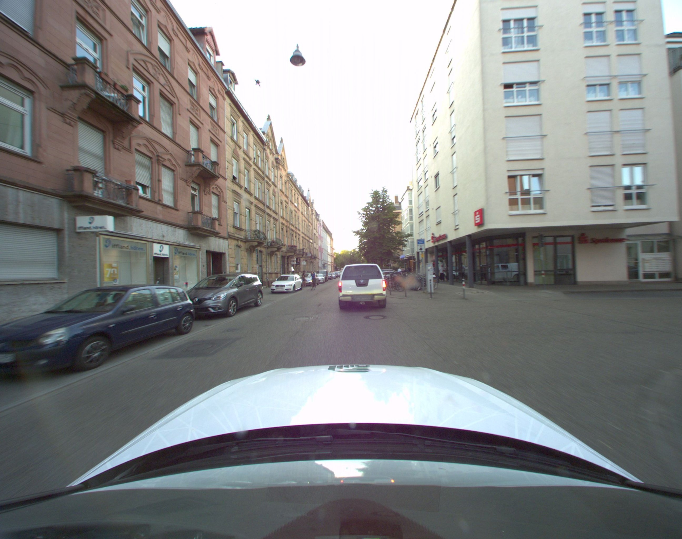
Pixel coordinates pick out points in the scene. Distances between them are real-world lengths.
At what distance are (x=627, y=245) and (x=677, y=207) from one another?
2.88 meters

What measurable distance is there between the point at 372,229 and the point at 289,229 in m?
12.5

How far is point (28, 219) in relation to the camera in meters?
7.31

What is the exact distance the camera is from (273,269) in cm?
2972

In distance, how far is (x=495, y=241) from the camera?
1655cm

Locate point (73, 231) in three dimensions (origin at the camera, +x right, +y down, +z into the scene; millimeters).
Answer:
(-9107, -1209, 8520)

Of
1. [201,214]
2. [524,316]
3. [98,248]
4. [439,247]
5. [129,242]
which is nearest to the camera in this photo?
[524,316]

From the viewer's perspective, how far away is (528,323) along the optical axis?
262 inches

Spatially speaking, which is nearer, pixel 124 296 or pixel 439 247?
pixel 124 296

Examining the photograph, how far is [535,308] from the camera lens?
8.84 meters

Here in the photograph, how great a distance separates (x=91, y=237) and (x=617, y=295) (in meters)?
22.2

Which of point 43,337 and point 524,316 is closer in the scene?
point 43,337

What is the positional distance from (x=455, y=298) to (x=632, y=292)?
29.4 feet

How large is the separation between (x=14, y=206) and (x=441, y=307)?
13.5 m

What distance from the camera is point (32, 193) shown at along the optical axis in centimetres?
746

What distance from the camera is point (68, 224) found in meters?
8.39

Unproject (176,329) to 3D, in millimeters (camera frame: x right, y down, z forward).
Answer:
(-4535, 1617, 6856)

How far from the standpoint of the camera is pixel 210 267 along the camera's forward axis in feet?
56.5

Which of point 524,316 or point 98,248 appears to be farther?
point 98,248

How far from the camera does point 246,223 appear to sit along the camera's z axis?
74.5 feet

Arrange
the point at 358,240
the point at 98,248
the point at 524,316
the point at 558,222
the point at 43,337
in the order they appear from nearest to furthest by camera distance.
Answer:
1. the point at 43,337
2. the point at 524,316
3. the point at 98,248
4. the point at 558,222
5. the point at 358,240

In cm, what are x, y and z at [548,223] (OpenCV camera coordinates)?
(1022, -221, 1286)

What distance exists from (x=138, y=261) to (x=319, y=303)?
839cm
